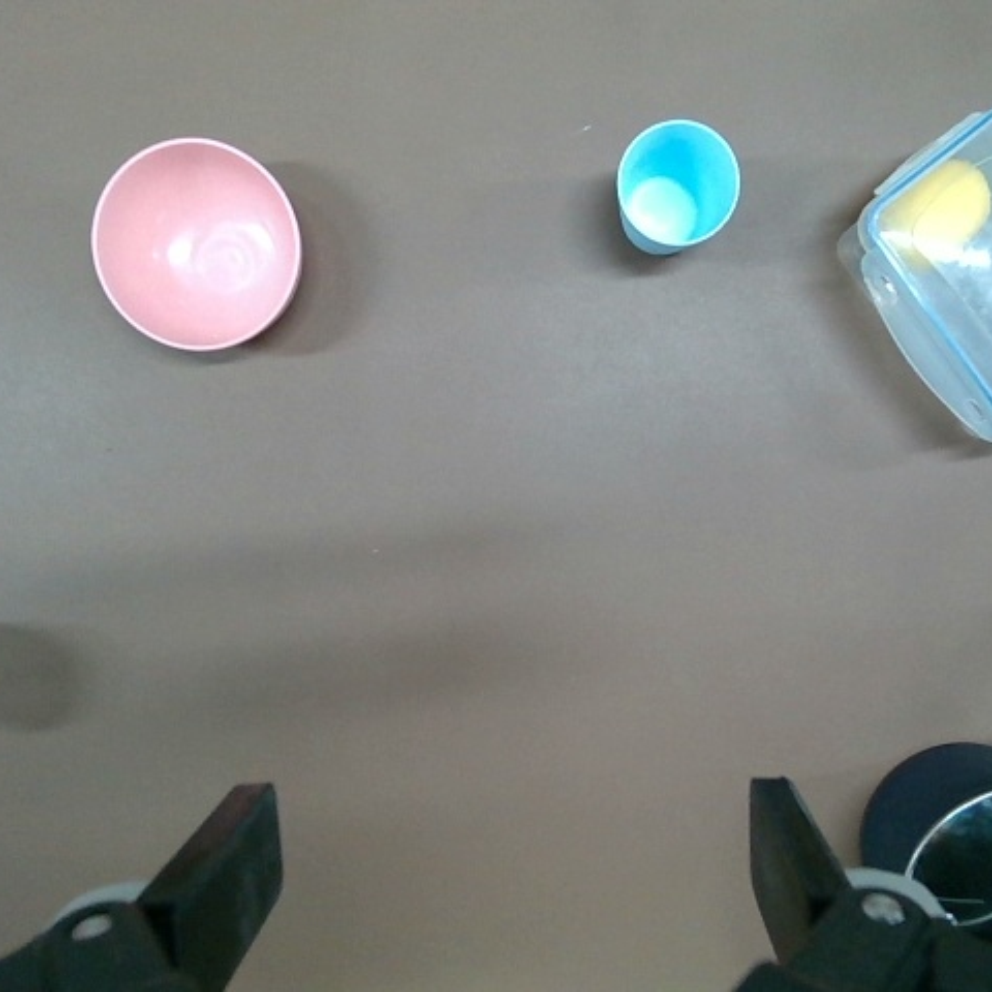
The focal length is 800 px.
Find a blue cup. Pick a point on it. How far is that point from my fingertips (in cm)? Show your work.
Where the fingertips would meet: pixel (518, 790), depth ≈ 16.4 cm
Blue cup: pixel (678, 174), depth ≈ 55.2 cm
Ahead = object depth - fingertip depth = 55.2 - 16.4 = 38.8 cm
Right of the fingertips ≈ 8.5 cm
Down from the fingertips ≈ -28.5 cm
Distance = √(ahead² + right² + down²) = √(38.8² + 8.5² + (-28.5)²) = 48.9 cm
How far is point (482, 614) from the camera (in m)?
0.598
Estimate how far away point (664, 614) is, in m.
0.601
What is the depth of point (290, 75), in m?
0.553
